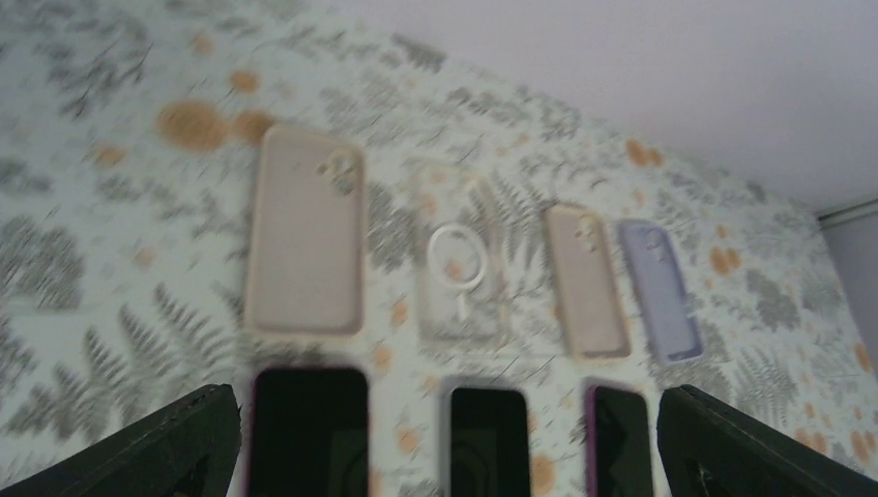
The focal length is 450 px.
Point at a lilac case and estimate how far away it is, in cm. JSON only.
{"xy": [660, 289], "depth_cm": 49.6}
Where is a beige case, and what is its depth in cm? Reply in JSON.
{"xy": [309, 212], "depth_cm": 31.5}
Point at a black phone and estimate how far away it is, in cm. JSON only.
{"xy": [489, 458], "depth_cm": 31.7}
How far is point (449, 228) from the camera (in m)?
0.375
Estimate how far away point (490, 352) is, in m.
0.355
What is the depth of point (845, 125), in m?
0.583
